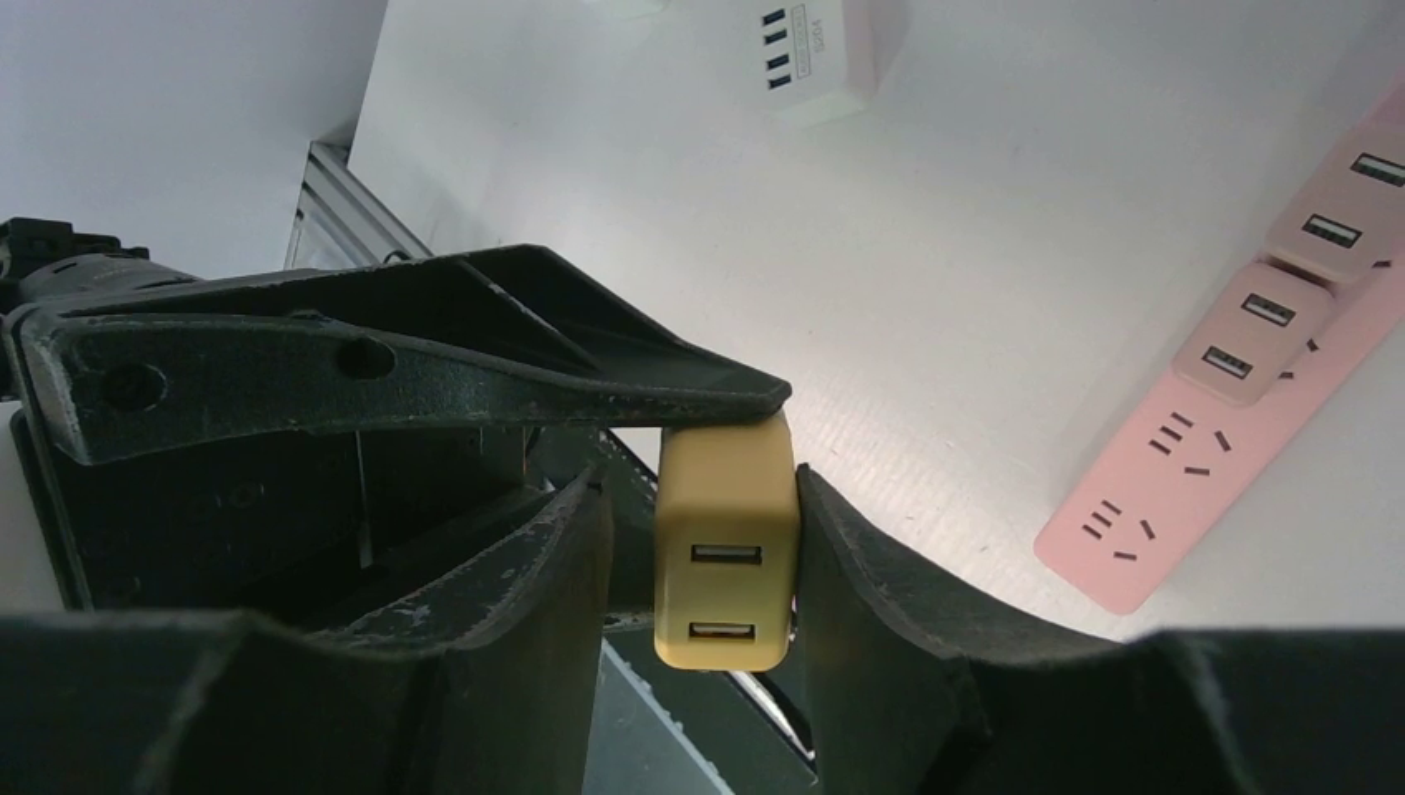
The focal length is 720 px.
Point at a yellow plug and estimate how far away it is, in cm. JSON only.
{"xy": [729, 501], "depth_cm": 12.3}
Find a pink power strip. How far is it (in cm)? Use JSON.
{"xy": [1309, 307], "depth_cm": 20.1}
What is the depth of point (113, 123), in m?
0.570
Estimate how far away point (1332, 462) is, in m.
0.256
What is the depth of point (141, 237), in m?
0.633
